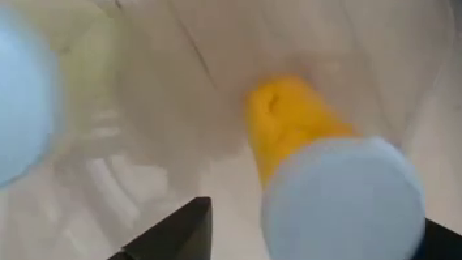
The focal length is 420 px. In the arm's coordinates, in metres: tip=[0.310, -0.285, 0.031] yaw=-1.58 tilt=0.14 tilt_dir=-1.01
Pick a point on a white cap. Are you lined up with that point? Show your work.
White cap: at (343, 218)
Where the gripper would land: (296, 211)
Offset right in the picture ≈ 0.001 m
Offset up in the picture ≈ 0.016 m
Picture right, in the arm's axes = (cos(yaw), sin(yaw)) = (cos(-1.58), sin(-1.58)) = (-0.009, -1.000)
Picture up, in the arm's axes = (-sin(yaw), cos(yaw)) = (1.000, -0.009)
Move = offset right × picture right + offset up × picture up = 0.001 × (-0.009, -1.000) + 0.016 × (1.000, -0.009) = (0.016, -0.001) m
New position = tip + move = (0.310, -0.285) + (0.016, -0.001) = (0.326, -0.286) m
Distance to move = √(0.016² + (-0.001)²) = 0.016 m
Lined up (within 0.02 m)? 0.016 < 0.02, so yes
